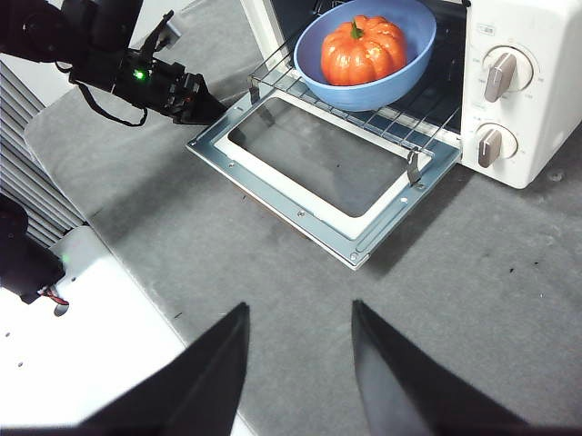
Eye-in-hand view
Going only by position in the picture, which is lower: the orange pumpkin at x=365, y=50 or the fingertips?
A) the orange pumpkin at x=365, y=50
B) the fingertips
B
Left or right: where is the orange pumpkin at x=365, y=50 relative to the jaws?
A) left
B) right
B
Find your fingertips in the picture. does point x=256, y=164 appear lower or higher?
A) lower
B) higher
B
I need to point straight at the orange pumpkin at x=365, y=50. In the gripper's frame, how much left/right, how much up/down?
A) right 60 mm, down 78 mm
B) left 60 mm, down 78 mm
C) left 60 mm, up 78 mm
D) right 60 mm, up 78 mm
D
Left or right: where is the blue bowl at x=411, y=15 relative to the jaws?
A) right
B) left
A
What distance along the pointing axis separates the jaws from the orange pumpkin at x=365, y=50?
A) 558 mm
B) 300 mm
B
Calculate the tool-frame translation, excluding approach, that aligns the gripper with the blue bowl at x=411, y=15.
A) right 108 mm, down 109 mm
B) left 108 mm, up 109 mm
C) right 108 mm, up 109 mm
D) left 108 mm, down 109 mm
C
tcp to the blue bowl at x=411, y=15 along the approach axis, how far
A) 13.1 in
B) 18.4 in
A
